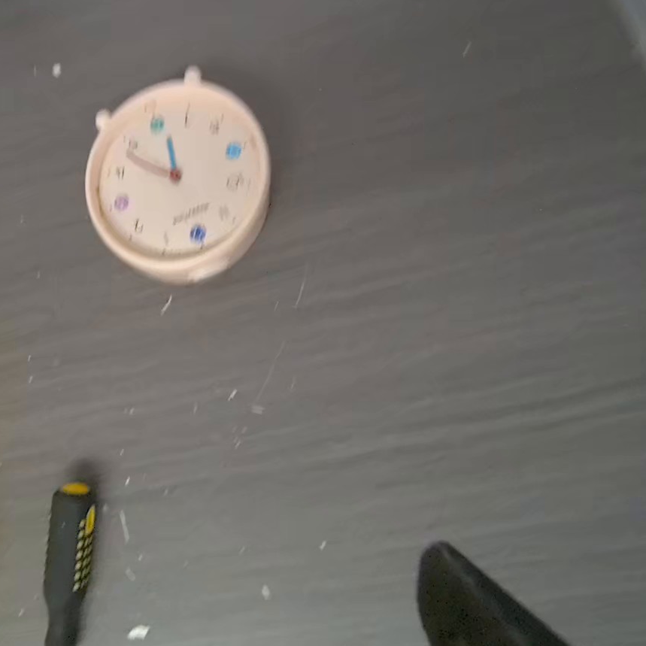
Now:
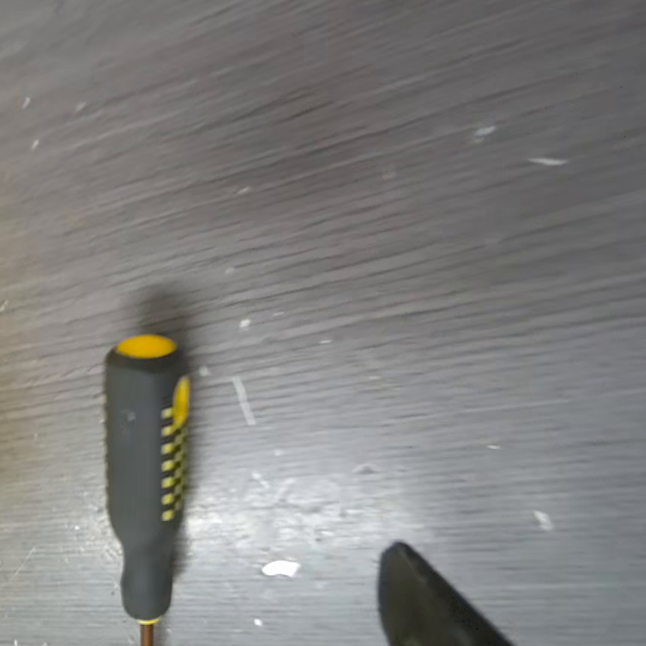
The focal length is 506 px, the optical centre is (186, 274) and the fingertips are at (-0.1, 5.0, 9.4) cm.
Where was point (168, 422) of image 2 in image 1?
[82, 529]
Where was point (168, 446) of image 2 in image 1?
[81, 543]
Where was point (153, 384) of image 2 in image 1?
[76, 507]
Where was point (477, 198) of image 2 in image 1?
[231, 423]
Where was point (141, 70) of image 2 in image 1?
[88, 349]
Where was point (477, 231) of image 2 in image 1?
[231, 438]
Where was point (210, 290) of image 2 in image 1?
[111, 462]
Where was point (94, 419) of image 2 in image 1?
[40, 537]
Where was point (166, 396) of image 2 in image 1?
[83, 514]
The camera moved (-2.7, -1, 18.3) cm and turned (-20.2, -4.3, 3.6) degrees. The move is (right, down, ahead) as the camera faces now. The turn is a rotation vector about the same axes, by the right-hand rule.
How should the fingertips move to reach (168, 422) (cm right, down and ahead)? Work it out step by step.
Match in image 1: (82, 529)
Lens distortion: small, but non-square pixels can throw off triangulation
Estimated depth ≈ 15.2 cm
Right of the camera ≈ -0.5 cm
Down from the camera ≈ 4.2 cm
From the fingertips = (right, down, depth) - fingertips = (-0.5, 4.2, 15.2) - (-0.1, 5.0, 9.4) = (-0.4, -0.8, 5.8) cm
Would the fingertips close on that exact spot? no
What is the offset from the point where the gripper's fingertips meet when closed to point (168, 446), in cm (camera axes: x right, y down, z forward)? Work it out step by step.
Match in image 1: (81, 543)
Lens distortion: small, but non-square pixels can throw off triangulation
Estimated depth ≈ 15.4 cm
Right of the camera ≈ -0.5 cm
Down from the camera ≈ 4.9 cm
From the fingertips = (right, down, depth) - fingertips = (-0.5, 4.9, 15.4) - (-0.1, 5.0, 9.4) = (-0.4, -0.1, 6.0) cm
Would the fingertips close on that exact spot? no
